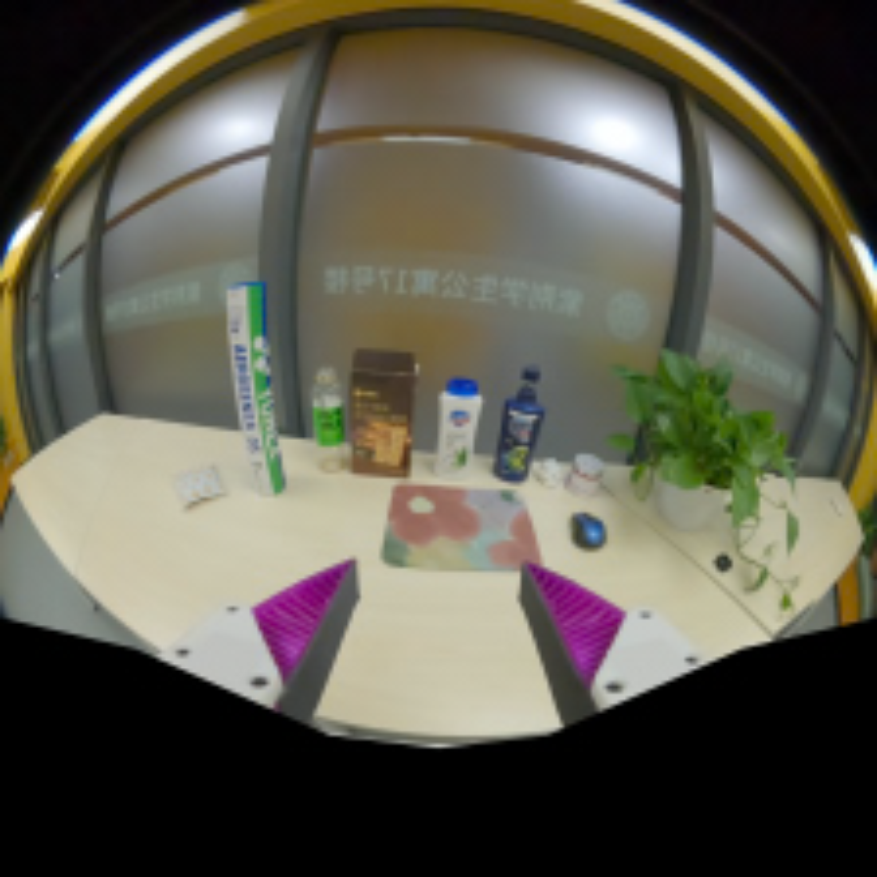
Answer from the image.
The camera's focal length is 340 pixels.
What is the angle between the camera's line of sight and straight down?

60 deg

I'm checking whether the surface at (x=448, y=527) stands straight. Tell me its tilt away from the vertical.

90 deg

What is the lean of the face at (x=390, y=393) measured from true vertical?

1 deg

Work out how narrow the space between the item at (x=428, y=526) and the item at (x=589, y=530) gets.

6.9 cm

